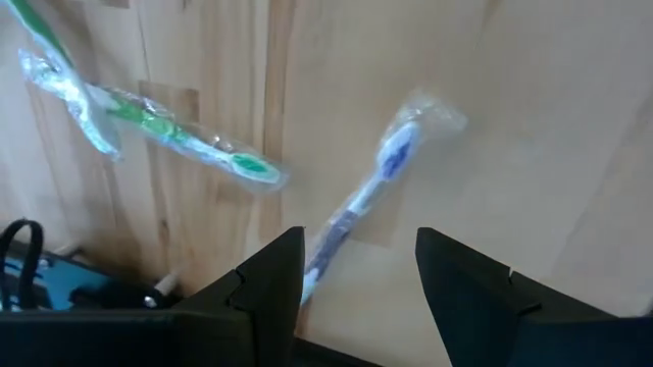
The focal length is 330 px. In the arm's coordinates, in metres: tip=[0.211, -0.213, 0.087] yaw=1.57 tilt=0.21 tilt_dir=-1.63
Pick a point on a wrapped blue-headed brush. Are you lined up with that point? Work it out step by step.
Wrapped blue-headed brush: at (372, 189)
Spot straight below the gripper: (378, 170)
Error right in the image: about -0.003 m
Error up in the image: about -0.013 m
Image right, in the arm's axes = (cos(yaw), sin(yaw)) = (cos(1.57), sin(1.57)) = (0.001, 1.000)
Image up, in the arm's axes = (-sin(yaw), cos(yaw)) = (-1.000, 0.001)
Move = error right * image right + error up * image up = -0.003 * (0.001, 1.000) + (-0.013) * (-1.000, 0.001) = (0.013, -0.003) m
New position = tip + move = (0.211, -0.213) + (0.013, -0.003) = (0.224, -0.216) m
Length of the move = sqrt(0.013^2 + (-0.003)^2) = 0.013 m
Lined up (within 0.02 m)? 0.013 < 0.02, so yes
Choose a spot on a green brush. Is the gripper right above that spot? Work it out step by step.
Green brush: at (174, 133)
Spot straight below the gripper: (378, 170)
Error right in the image: about -0.135 m
Error up in the image: about 0.017 m
Image right, in the arm's axes = (cos(yaw), sin(yaw)) = (cos(1.57), sin(1.57)) = (0.001, 1.000)
Image up, in the arm's axes = (-sin(yaw), cos(yaw)) = (-1.000, 0.001)
Move = error right * image right + error up * image up = -0.135 * (0.001, 1.000) + 0.017 * (-1.000, 0.001) = (-0.017, -0.135) m
New position = tip + move = (0.211, -0.213) + (-0.017, -0.135) = (0.194, -0.348) m
Length of the move = sqrt((-0.017)^2 + (-0.135)^2) = 0.136 m
Lined up (within 0.02 m)? 0.136 >= 0.02, so no
